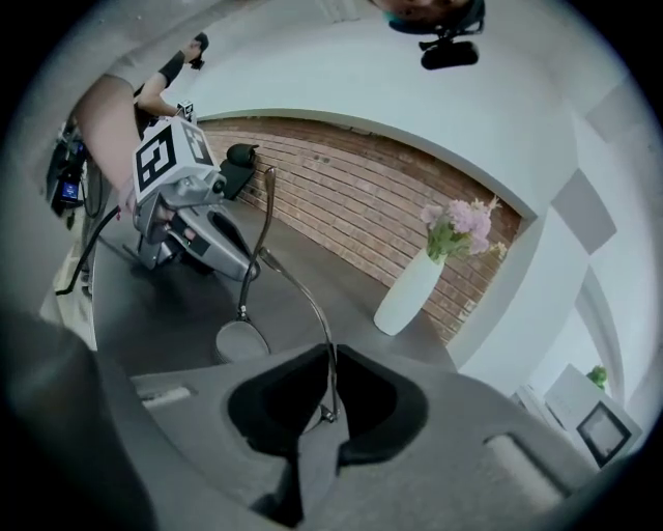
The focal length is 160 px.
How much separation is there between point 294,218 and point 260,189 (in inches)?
15.34

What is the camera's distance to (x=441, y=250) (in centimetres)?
24.7

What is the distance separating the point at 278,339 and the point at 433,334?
1.672 feet

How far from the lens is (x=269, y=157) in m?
0.944

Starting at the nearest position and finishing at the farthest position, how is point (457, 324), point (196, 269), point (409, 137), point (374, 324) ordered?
point (196, 269) → point (374, 324) → point (409, 137) → point (457, 324)

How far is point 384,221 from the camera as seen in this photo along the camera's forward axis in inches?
28.98

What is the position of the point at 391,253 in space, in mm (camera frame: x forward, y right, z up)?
(738, 283, 59)

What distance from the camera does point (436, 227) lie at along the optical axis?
237mm

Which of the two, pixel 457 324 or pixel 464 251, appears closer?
pixel 464 251

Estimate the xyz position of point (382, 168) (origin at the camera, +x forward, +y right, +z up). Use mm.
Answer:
(714, 256, 503)

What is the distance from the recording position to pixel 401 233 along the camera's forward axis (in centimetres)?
71.4

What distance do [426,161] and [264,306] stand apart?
921 mm

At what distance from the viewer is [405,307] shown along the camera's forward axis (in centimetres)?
29.0

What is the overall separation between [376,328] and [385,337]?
0.028 meters

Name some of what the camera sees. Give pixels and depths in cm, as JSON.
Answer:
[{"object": "lens", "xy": [239, 339], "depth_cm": 14.5}]

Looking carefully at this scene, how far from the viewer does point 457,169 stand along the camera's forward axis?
58.5cm

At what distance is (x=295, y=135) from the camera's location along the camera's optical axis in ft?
2.834

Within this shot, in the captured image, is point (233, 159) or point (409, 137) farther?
point (233, 159)
